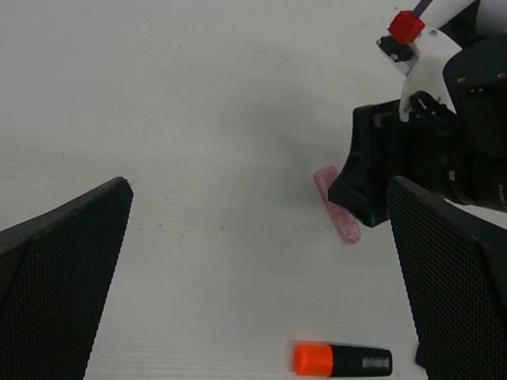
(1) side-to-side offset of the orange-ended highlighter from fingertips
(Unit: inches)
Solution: Best guess: 1.7 inches right.
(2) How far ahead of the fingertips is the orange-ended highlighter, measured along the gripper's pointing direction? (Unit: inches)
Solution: Something like 1.1 inches.
